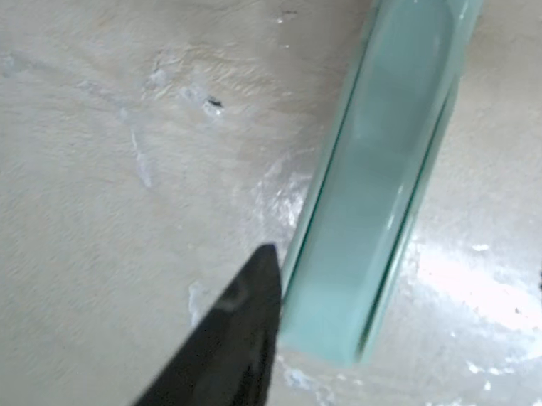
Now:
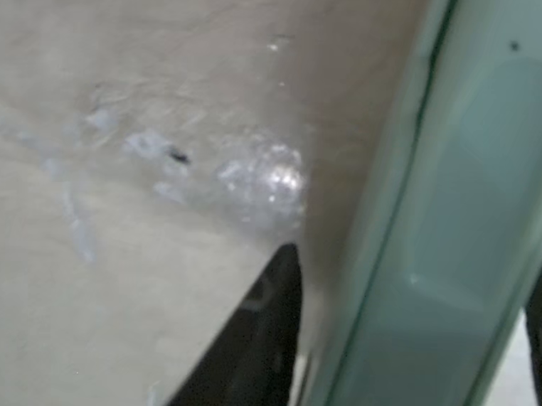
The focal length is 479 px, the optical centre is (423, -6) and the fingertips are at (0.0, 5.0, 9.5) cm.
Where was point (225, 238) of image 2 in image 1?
[248, 163]
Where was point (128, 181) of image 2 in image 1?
[178, 123]
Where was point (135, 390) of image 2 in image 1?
[178, 291]
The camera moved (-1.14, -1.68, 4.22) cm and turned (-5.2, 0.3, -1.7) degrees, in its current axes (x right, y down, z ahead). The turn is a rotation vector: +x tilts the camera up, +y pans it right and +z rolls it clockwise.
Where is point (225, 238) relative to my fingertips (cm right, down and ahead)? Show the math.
Match in image 1: (248, 163)
Lens distortion: small
With the camera's turn undone = (248, 163) rotated by (5.2, -0.3, 1.7) degrees = (246, 111)
Parallax in y = 111 - 238 = -127 px
Pixels from centre = 111 - (-6) = 117 px
Depth = (focal length * move down - pixels from centre * move ahead) / parallax = (479 * (-1.68) - 117 * 4.22) / (-127) = (-804.72 - 493.74) / (-127) = -1298.46 / (-127) = 10.2 cm
Right of the camera: about -4.2 cm
Down from the camera: about 4.9 cm
From the fingertips = (right, down, depth) - fingertips = (-4.2, 4.9, 10.2) - (0.0, 5.0, 9.5) = (-4.2, -0.1, 0.7) cm
Between the fingers? maybe
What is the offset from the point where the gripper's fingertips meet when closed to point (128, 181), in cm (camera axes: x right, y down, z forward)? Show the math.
Match in image 1: (178, 123)
Lens distortion: small
With the camera's turn undone = (178, 123) rotated by (5.2, -0.3, 1.7) degrees = (177, 70)
Parallax in y = 70 - 181 = -111 px
Pixels from centre = 70 - (-6) = 76 px
Depth = (focal length * move down - pixels from centre * move ahead) / parallax = (479 * (-1.68) - 76 * 4.22) / (-111) = (-804.72 - 320.72) / (-111) = -1125.44 / (-111) = 10.1 cm
Right of the camera: about -6.2 cm
Down from the camera: about 3.7 cm
From the fingertips = (right, down, depth) - fingertips = (-6.2, 3.7, 10.1) - (0.0, 5.0, 9.5) = (-6.2, -1.3, 0.6) cm
Between the fingers? no
